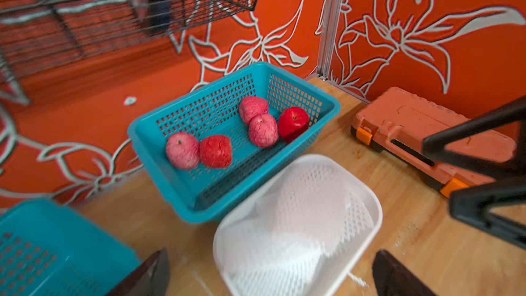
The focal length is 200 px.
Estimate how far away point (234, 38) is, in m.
0.471
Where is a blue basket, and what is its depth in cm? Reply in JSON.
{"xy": [204, 191], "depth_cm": 40.6}
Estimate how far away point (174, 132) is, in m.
0.444
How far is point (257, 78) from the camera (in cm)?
54.2
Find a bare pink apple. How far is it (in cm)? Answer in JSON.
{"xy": [182, 149], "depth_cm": 40.0}
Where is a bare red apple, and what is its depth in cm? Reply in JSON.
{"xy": [253, 105], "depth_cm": 48.0}
